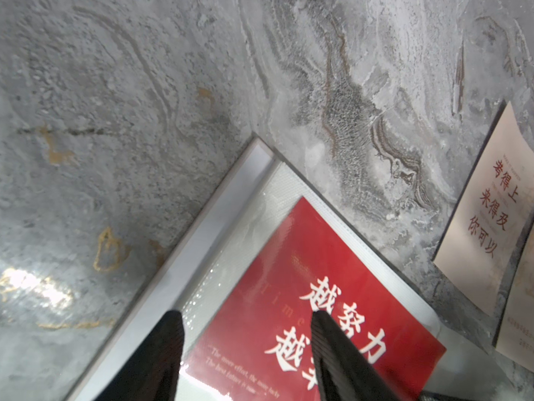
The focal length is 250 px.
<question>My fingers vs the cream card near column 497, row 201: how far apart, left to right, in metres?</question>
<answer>0.213 m right</answer>
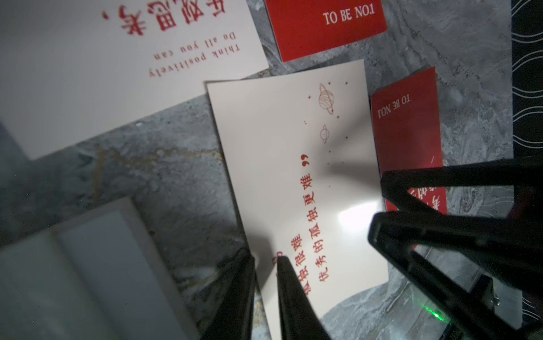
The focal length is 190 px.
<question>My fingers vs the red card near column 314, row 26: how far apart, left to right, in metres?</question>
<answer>0.026 m right</answer>
